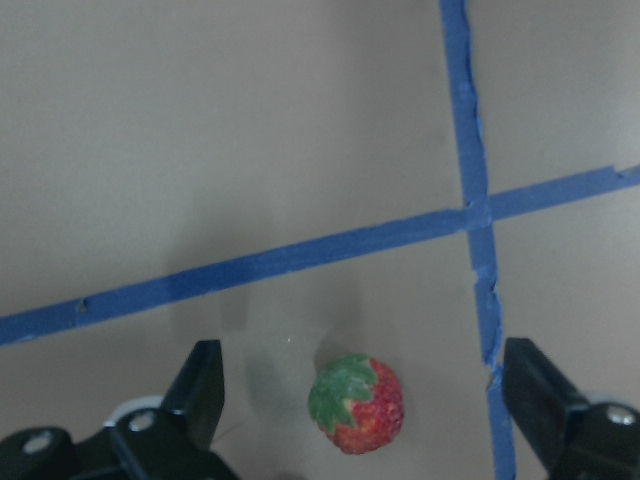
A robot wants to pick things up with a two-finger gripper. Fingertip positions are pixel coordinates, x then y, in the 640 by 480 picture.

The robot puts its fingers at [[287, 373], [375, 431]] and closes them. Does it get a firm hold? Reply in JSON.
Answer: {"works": true}

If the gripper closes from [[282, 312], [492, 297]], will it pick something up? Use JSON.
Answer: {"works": false, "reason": "misses"}

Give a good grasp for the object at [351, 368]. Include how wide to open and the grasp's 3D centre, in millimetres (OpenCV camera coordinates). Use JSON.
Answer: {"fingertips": [[242, 386], [449, 363]], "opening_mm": 75, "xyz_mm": [8, 48, 166]}

